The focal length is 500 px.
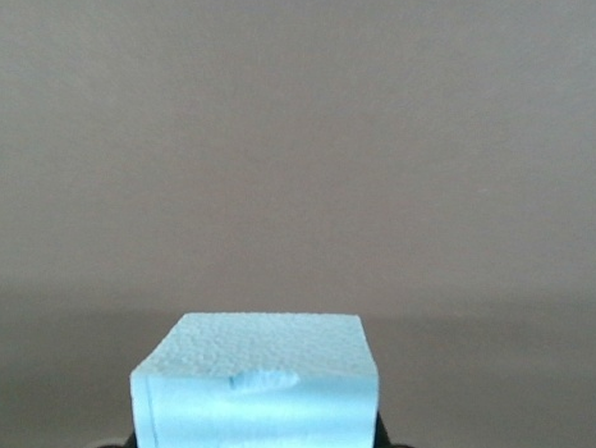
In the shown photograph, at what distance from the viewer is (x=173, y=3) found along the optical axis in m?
0.292

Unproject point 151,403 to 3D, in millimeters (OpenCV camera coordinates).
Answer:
(-34, 42, 112)

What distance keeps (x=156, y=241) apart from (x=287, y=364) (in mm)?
206

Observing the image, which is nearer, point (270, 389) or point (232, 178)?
point (270, 389)

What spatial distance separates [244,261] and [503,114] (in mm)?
183

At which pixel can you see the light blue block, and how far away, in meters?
(253,408), 0.112 meters

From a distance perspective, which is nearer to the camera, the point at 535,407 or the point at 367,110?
the point at 367,110

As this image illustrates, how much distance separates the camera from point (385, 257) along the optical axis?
31.3cm

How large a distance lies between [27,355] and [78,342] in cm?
3.5

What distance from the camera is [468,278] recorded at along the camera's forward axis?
316mm

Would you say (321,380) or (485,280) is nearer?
(321,380)

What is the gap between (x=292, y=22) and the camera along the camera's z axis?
296 mm

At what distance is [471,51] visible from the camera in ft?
0.991

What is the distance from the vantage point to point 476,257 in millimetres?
315

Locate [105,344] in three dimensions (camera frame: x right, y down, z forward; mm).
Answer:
(-123, 78, 311)

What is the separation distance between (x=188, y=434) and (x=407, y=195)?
0.746 feet

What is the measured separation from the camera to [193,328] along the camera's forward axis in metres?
0.149

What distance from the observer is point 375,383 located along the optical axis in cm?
11.3
